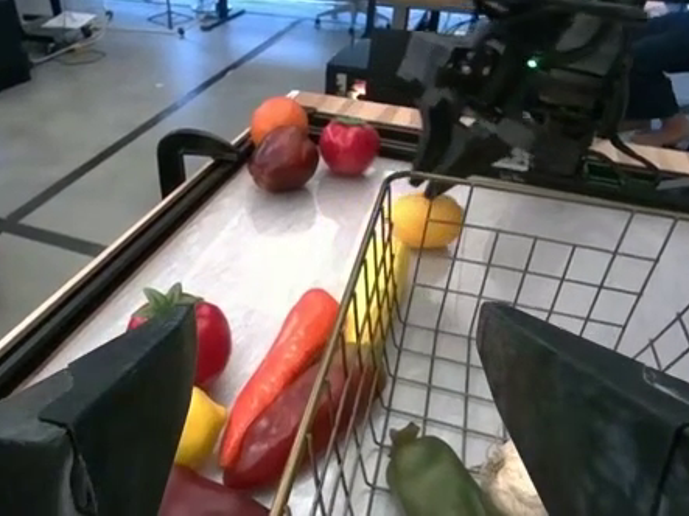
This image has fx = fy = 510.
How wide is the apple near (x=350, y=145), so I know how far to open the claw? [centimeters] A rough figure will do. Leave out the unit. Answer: 7
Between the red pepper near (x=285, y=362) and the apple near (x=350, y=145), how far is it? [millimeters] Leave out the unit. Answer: 307
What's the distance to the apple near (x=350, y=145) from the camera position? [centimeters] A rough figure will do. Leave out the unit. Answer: 57
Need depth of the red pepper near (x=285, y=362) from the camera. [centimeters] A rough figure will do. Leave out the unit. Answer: 34
